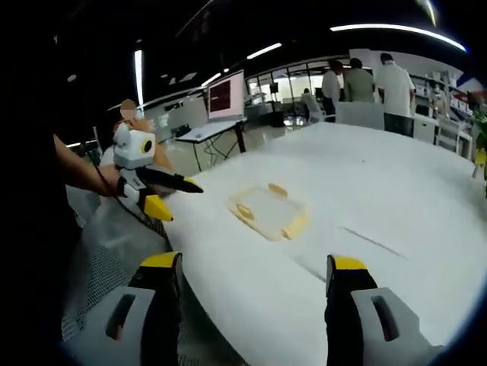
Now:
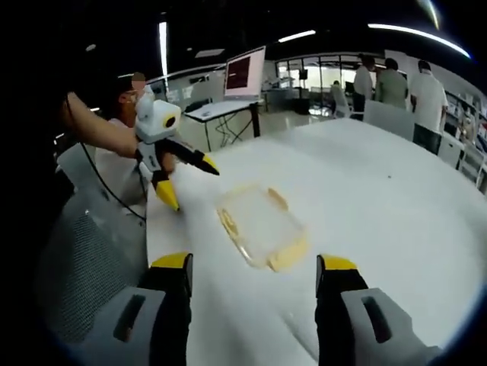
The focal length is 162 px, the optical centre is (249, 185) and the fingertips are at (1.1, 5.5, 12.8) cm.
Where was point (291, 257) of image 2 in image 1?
[299, 227]
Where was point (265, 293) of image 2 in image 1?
[286, 255]
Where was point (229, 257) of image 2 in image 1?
[249, 238]
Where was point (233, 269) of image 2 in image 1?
[256, 245]
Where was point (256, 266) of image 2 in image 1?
[273, 239]
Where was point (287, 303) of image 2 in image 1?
[305, 257]
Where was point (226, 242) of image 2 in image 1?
[244, 228]
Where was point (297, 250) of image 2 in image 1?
[302, 221]
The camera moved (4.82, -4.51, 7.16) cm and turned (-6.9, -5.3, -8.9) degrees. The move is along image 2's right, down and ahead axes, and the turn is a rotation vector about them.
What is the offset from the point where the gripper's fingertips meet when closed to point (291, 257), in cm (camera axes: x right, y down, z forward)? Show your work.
Match in image 1: (299, 227)
Lens distortion: too large to triangulate
Depth ≈ 21.3 cm
Right of the camera ≈ 6.1 cm
Down from the camera ≈ 10.5 cm
From the fingertips = (right, down, depth) − fingertips = (6.1, 10.5, 21.3) − (1.1, 5.5, 12.8) = (5.0, 5.0, 8.5) cm
Between the fingers? no
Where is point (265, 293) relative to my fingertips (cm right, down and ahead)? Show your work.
Match in image 1: (286, 255)
Lens distortion: too large to triangulate
Depth ≈ 17.5 cm
Right of the camera ≈ 2.1 cm
Down from the camera ≈ 14.0 cm
From the fingertips = (right, down, depth) − fingertips = (2.1, 14.0, 17.5) − (1.1, 5.5, 12.8) = (1.0, 8.5, 4.7) cm
Between the fingers? no
